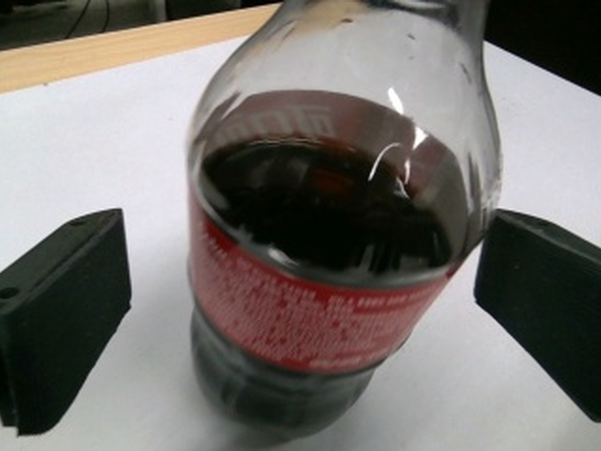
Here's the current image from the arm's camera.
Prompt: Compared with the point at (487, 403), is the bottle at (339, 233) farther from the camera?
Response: no

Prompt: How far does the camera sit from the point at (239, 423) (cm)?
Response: about 14.0 centimeters

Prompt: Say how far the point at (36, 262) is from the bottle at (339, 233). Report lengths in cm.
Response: about 5.5 centimeters

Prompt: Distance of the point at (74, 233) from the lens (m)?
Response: about 0.083 meters

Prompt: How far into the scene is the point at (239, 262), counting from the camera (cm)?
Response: about 6.6 centimeters

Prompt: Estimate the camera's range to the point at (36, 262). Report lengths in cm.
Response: about 7.2 centimeters

